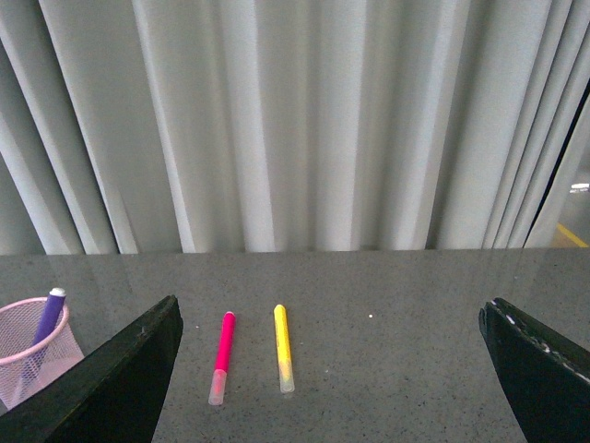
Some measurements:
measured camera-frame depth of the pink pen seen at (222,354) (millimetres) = 445
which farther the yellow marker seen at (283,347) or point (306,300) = point (306,300)
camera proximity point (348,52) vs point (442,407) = point (442,407)
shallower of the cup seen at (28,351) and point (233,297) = cup seen at (28,351)
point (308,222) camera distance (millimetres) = 707
